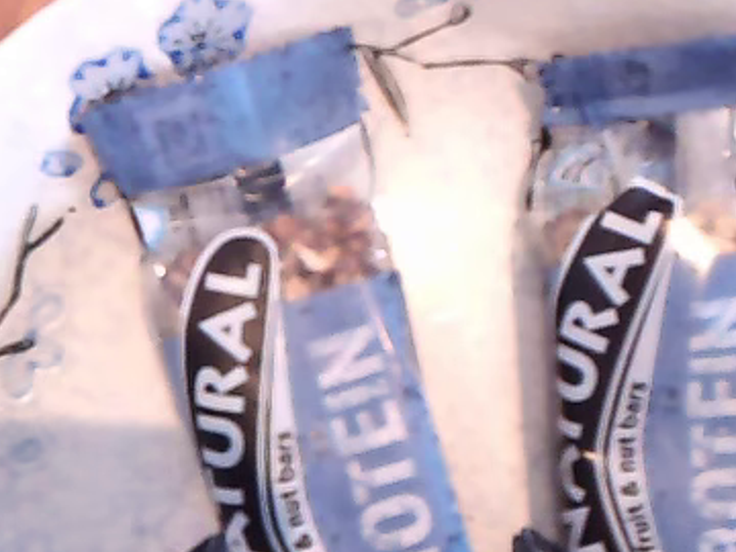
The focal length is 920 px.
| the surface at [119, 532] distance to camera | 16.0 centimetres |
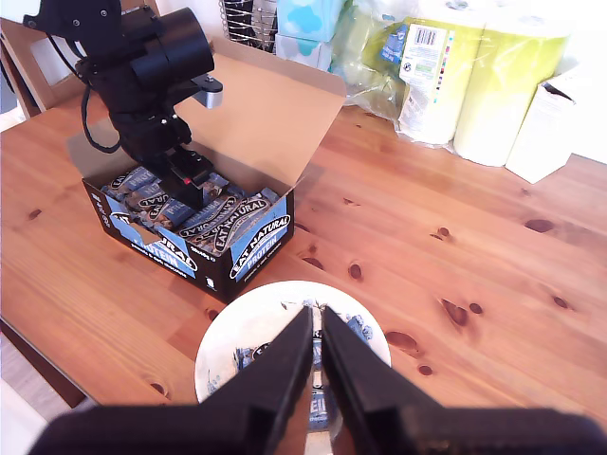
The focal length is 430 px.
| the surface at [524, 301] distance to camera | 53.0 centimetres |
